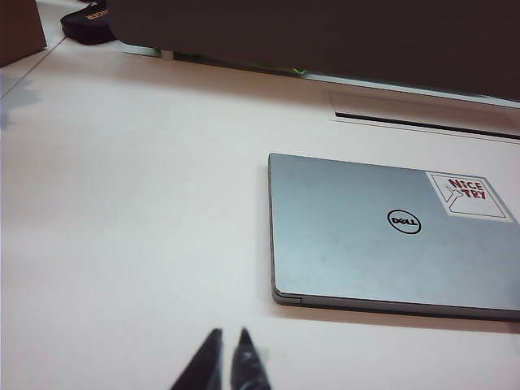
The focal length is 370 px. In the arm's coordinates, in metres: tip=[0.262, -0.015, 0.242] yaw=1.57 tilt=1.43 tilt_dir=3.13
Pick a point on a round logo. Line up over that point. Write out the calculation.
Round logo: pixel (403, 221)
Spot straight below the gripper: below the image
Gap right in the image ≈ 0.197 m
Gap up in the image ≈ 0.290 m
Image right, in the arm's axes = (cos(yaw), sin(yaw)) = (cos(1.57), sin(1.57)) = (0.001, 1.000)
Image up, in the arm's axes = (-sin(yaw), cos(yaw)) = (-1.000, 0.001)
Move = gap right * image right + gap up * image up = 0.197 * (0.001, 1.000) + 0.290 * (-1.000, 0.001) = (-0.290, 0.197) m
Goal = tip + move = (0.262, -0.015) + (-0.290, 0.197) = (-0.028, 0.182) m
Length of the move = sqrt((-0.290)^2 + 0.197^2) = 0.351 m
Lined up already (within 0.02 m)? 0.351 >= 0.02, so no
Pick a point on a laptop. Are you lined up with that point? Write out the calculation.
Laptop: pixel (369, 237)
Spot straight below the gripper: below the image
Gap right in the image ≈ 0.148 m
Gap up in the image ≈ 0.255 m
Image right, in the arm's axes = (cos(yaw), sin(yaw)) = (cos(1.57), sin(1.57)) = (0.001, 1.000)
Image up, in the arm's axes = (-sin(yaw), cos(yaw)) = (-1.000, 0.001)
Move = gap right * image right + gap up * image up = 0.148 * (0.001, 1.000) + 0.255 * (-1.000, 0.001) = (-0.255, 0.148) m
Goal = tip + move = (0.262, -0.015) + (-0.255, 0.148) = (0.007, 0.133) m
Length of the move = sqrt((-0.255)^2 + 0.148^2) = 0.295 m
Lined up (within 0.02 m)? 0.295 >= 0.02, so no
